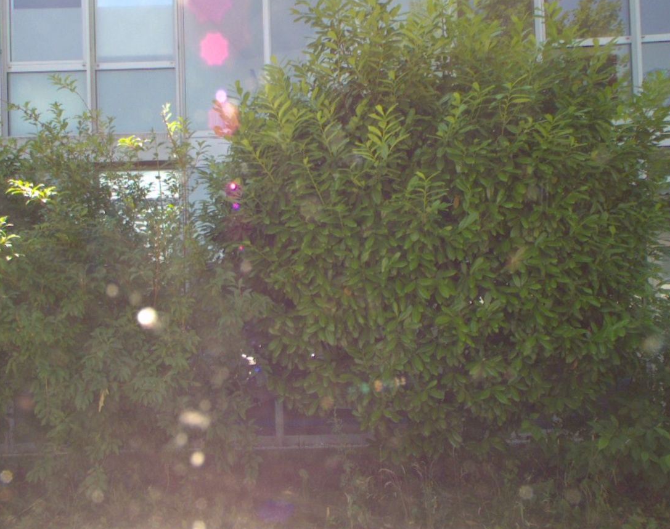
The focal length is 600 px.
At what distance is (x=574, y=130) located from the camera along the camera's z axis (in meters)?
4.43

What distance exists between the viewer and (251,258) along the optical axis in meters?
4.13

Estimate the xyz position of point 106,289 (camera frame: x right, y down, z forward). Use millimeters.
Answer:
(-1534, 166, 3828)

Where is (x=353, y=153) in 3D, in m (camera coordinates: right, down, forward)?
(0.10, -0.71, 4.03)

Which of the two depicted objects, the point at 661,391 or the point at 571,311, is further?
the point at 661,391

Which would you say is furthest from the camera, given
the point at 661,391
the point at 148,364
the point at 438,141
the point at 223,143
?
the point at 661,391

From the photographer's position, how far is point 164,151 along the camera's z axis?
379 cm

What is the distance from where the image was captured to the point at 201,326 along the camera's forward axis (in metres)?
3.90

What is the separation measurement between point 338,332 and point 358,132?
4.25 feet

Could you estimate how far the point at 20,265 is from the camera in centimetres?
327

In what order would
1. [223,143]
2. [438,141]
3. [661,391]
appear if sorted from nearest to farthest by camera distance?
[438,141], [223,143], [661,391]

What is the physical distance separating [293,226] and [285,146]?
82 centimetres

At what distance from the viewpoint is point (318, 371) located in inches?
161

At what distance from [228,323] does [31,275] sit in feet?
3.97

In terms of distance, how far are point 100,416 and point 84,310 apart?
2.53ft

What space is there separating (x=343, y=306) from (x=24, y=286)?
199 centimetres

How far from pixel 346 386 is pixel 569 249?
1.68 m

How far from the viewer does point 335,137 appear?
4.31 metres

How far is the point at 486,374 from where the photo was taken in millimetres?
4047

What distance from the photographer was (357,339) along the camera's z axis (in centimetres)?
404

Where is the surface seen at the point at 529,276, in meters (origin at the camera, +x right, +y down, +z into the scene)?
(1.21, 0.09, 4.04)

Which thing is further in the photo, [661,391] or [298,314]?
[661,391]

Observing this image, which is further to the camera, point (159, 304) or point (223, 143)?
point (223, 143)
